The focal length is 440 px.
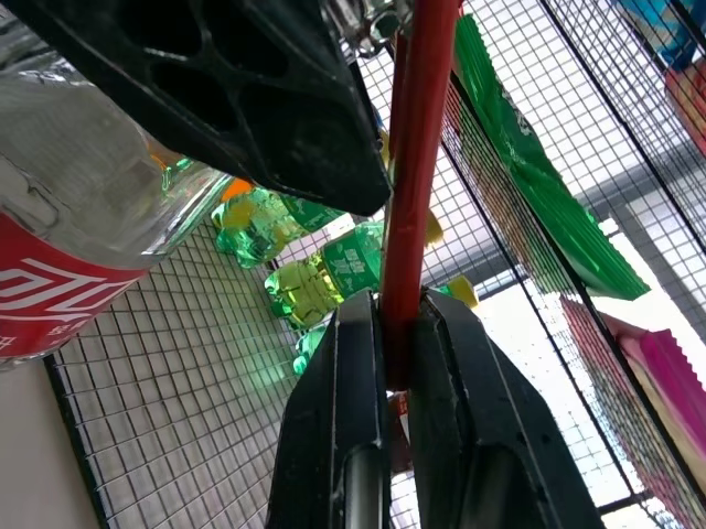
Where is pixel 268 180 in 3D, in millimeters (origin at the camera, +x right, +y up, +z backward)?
(-13, 14, -70)

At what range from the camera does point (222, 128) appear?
65 millimetres

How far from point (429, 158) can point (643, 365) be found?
0.648 feet

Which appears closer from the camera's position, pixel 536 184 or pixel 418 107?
pixel 418 107

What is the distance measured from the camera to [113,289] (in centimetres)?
10.8

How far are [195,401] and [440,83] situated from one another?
21.8 cm

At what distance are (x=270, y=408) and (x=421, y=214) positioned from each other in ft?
0.848

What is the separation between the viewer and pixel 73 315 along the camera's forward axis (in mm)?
110

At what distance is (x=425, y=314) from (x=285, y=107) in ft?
0.154

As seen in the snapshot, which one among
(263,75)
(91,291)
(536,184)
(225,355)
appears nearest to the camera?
(263,75)

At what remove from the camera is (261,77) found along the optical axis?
0.060 meters

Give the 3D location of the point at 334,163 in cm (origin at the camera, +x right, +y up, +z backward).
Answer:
(-0.2, 1.6, -7.0)

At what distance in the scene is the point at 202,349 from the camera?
0.880 ft

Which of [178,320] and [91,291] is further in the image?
[178,320]

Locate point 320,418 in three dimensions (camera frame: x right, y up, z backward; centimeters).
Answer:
(-0.4, -2.2, -6.3)

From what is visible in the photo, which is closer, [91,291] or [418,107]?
[418,107]

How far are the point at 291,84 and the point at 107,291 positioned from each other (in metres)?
0.078

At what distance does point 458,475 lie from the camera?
0.199 ft

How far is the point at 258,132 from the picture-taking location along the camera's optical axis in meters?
0.066

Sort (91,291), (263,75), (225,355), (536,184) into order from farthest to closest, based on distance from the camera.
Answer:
1. (225,355)
2. (536,184)
3. (91,291)
4. (263,75)

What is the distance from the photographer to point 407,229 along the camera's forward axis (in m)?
0.081

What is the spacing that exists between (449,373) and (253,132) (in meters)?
0.048

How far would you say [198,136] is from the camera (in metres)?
0.066
